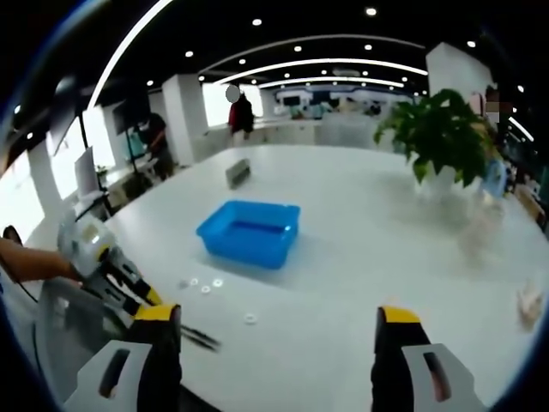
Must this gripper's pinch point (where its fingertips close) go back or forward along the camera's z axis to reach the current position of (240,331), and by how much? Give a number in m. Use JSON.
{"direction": "forward", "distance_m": 0.079}

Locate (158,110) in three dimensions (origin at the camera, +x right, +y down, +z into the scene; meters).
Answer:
(-2.848, -2.603, 3.109)

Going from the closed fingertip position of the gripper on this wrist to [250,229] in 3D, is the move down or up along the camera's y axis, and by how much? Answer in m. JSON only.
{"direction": "up", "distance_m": 0.038}

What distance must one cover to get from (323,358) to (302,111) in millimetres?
5691

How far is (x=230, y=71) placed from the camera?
365.8 cm

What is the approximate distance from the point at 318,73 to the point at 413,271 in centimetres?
594.9

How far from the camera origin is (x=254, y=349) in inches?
7.18

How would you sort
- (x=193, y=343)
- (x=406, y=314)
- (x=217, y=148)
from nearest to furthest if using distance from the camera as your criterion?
(x=406, y=314), (x=193, y=343), (x=217, y=148)

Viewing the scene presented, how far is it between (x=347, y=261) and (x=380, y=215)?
17.2cm

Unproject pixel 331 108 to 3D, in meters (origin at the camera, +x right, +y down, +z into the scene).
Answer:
(1.560, -3.133, 4.340)

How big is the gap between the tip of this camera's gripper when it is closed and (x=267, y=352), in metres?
0.116

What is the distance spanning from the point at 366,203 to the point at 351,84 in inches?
218.68

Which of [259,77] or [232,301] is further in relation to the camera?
[259,77]

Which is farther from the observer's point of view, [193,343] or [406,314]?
[193,343]

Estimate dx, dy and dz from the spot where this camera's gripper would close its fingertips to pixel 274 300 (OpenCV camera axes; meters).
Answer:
(-0.007, 0.056, 0.117)

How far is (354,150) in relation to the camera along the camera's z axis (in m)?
0.865

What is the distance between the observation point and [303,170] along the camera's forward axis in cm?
66.6

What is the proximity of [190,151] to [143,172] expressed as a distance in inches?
80.55

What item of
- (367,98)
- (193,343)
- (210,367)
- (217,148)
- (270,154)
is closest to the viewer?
(210,367)

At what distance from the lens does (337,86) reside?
4.091m

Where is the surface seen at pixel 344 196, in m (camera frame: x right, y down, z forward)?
(0.183, -0.058, 0.467)

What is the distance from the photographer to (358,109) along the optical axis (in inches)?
157.11

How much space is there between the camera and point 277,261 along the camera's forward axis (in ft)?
0.916

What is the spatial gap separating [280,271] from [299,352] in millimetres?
137

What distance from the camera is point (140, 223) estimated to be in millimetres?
482

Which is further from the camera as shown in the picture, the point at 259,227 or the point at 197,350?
the point at 259,227

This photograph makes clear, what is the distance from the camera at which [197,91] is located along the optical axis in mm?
3141
